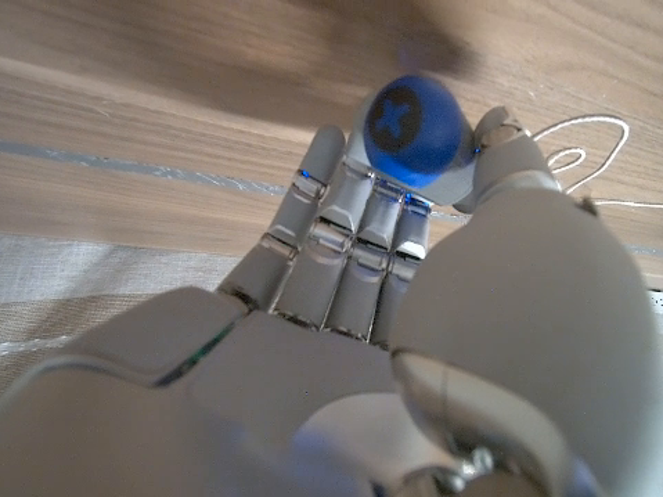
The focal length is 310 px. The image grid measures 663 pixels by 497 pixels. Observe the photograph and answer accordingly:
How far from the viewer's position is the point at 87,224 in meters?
0.37

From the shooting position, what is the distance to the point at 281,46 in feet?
0.42

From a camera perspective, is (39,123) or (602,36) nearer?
(602,36)

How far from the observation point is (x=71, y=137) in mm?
207

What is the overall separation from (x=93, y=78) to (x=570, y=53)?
20.8 cm

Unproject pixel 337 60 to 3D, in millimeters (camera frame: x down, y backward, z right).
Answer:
(-73, -131, 3)

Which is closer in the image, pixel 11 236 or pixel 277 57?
pixel 277 57

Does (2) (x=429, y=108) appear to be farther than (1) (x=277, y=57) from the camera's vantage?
No

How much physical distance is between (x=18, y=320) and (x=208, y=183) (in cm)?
34.1

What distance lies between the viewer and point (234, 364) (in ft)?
0.21

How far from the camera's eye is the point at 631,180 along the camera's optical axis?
19.7cm

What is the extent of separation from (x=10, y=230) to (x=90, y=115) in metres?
0.33

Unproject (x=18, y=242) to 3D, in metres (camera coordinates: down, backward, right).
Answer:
(-0.005, -0.431, -0.379)

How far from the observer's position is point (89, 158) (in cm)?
23.0

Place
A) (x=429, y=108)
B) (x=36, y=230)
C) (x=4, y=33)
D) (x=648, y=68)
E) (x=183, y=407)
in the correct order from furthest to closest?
(x=36, y=230) → (x=4, y=33) → (x=648, y=68) → (x=429, y=108) → (x=183, y=407)

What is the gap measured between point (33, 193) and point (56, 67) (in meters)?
0.19

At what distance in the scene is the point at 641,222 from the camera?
0.863ft

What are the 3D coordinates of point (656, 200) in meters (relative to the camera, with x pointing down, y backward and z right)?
(-0.037, -0.219, 0.266)

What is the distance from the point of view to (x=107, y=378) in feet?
0.19

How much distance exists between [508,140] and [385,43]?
0.06 metres

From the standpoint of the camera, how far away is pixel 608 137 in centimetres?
15.7

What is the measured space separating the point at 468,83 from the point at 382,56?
4.2cm

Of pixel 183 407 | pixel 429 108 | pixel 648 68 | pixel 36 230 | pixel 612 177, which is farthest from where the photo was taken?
pixel 36 230
